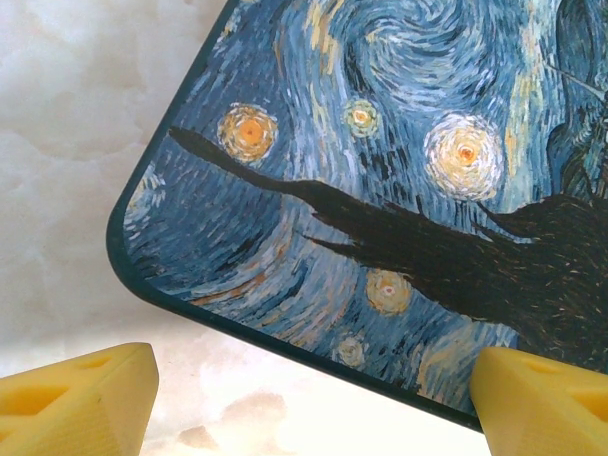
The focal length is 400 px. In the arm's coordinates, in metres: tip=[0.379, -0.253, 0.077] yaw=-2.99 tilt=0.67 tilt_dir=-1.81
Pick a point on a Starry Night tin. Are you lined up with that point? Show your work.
Starry Night tin: at (383, 186)
Where the gripper would land if lowered straight down: (316, 365)
Offset right in the picture ~ 0.012 m
Offset up in the picture ~ 0.042 m
Picture right, in the arm's axes = (cos(yaw), sin(yaw)) = (cos(-2.99), sin(-2.99)) = (-0.989, -0.151)
Picture up, in the arm's axes = (-sin(yaw), cos(yaw)) = (0.151, -0.989)
Move = offset right * picture right + offset up * picture up = 0.012 * (-0.989, -0.151) + 0.042 * (0.151, -0.989) = (-0.006, -0.043) m
New position = tip + move = (0.379, -0.253) + (-0.006, -0.043) = (0.373, -0.296) m
Length of the move = sqrt((-0.006)**2 + (-0.043)**2) = 0.043 m
Lined up (within 0.02 m)? 0.043 >= 0.02, so no
